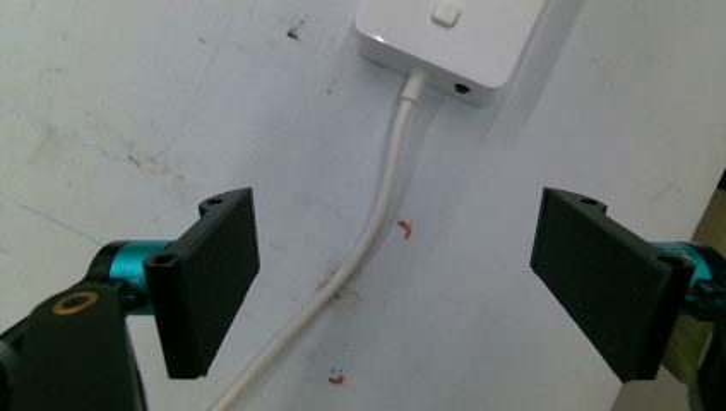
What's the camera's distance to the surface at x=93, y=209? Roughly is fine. 9in
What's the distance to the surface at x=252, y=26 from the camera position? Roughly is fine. 9in
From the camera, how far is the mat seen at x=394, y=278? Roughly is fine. 8in
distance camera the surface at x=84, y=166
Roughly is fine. 9in
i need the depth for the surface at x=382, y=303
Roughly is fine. 8in
